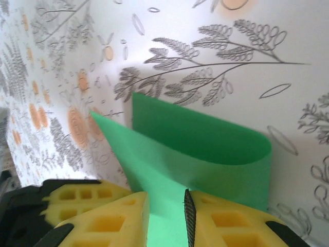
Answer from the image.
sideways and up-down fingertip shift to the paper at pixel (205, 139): 2 centimeters right, 2 centimeters up.
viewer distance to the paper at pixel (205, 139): 10 centimeters.
